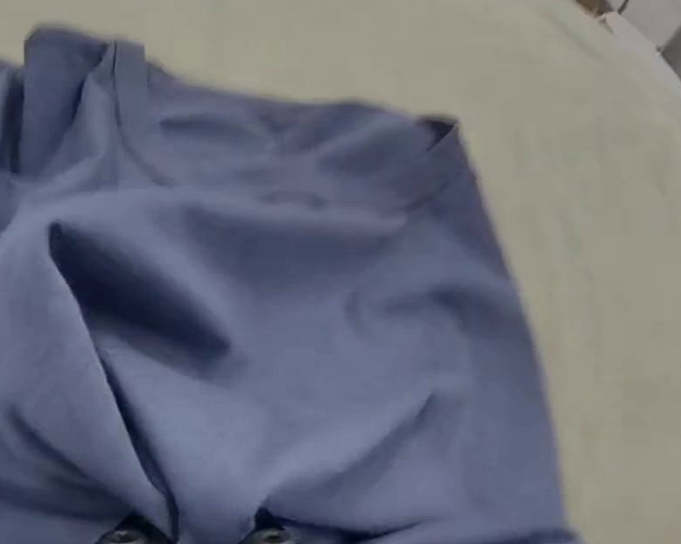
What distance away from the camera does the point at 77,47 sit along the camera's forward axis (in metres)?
0.182

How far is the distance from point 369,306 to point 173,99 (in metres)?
0.134

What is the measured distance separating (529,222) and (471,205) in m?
0.070

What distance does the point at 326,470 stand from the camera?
0.450 ft

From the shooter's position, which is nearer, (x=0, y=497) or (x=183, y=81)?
(x=0, y=497)

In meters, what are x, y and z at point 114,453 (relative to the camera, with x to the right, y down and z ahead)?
(-0.051, 0.043, 0.101)

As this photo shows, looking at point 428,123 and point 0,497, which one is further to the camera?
point 428,123

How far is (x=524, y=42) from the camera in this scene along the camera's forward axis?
1.669 feet

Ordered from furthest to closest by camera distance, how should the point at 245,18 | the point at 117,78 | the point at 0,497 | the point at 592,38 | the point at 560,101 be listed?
the point at 592,38, the point at 560,101, the point at 245,18, the point at 117,78, the point at 0,497

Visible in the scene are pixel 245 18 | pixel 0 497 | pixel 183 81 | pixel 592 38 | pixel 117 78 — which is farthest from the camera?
pixel 592 38

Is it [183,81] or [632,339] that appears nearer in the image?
[183,81]

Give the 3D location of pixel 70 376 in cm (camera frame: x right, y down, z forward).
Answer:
(-6.3, 2.5, 10.3)

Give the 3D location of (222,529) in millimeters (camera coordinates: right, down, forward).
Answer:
(-25, 61, 104)

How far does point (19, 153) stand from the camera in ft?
0.525

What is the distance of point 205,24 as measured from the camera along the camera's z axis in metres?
0.268

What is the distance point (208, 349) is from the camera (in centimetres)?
14.9

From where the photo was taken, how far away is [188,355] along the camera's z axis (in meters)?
0.145

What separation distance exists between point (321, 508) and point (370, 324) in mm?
74

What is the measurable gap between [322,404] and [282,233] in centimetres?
6.0

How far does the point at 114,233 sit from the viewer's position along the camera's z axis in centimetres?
12.6

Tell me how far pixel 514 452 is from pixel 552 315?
100mm

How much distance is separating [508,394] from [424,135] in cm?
12.9

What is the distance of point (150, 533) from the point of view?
8.3 cm
